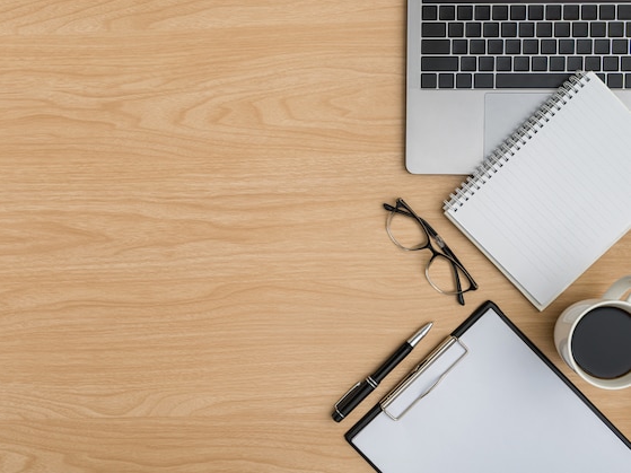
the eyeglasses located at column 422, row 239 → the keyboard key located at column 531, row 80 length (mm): 203
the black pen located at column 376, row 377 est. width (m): 0.011
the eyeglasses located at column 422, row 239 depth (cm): 100.5
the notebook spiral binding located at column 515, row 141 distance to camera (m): 0.986
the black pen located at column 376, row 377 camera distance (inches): 39.2
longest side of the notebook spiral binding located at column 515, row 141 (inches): 8.1
